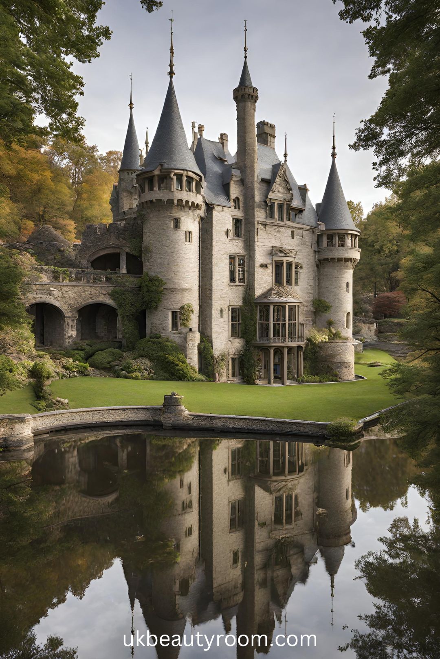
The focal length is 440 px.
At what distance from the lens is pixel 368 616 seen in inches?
341

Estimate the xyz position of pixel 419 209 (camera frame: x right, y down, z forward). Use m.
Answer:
(7.91, -4.77, 17.55)

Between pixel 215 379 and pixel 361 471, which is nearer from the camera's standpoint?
pixel 361 471

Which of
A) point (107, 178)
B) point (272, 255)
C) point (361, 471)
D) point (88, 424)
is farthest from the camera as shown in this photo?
point (107, 178)

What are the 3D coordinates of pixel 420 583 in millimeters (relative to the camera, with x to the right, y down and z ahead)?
(4275, 5412, 9445)

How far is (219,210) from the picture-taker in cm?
3203

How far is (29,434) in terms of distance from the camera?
1888 centimetres

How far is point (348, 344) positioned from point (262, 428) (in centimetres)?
1718

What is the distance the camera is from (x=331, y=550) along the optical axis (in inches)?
442

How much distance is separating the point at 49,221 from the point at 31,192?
3.41 metres

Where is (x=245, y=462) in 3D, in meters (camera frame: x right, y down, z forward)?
(0.97, 5.16, 17.19)

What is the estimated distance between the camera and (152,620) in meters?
8.60

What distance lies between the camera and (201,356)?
31469 millimetres

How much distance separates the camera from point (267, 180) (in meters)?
34.3

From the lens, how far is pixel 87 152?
56.9 meters

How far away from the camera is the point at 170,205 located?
29875 mm

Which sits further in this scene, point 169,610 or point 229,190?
point 229,190

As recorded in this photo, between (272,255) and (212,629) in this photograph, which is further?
(272,255)

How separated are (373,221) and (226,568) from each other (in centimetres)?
5551

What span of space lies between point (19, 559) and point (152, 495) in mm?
4575

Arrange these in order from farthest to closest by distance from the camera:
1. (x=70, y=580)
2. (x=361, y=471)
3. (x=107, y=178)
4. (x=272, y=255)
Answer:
(x=107, y=178)
(x=272, y=255)
(x=361, y=471)
(x=70, y=580)

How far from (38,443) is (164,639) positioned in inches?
504

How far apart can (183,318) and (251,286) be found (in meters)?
6.26
